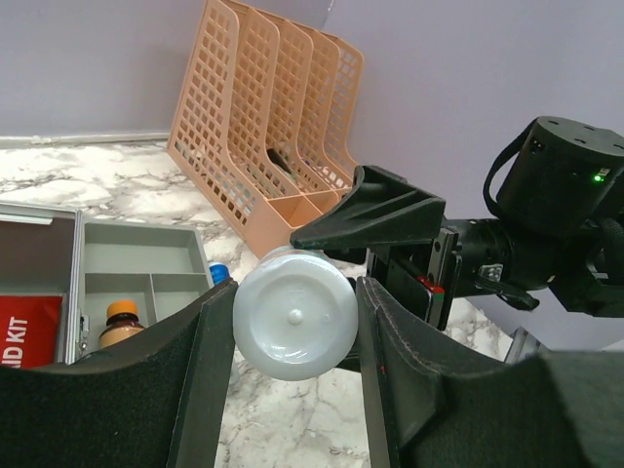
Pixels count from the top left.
Which is the closer of the two, pixel (406, 448) or the tray at (146, 255)? Pixel (406, 448)
Which is the closer of the two, pixel (102, 46) or the orange cap at (122, 308)? The orange cap at (122, 308)
Which is the closer of the two, pixel (19, 106) or pixel (132, 301)? Pixel (132, 301)
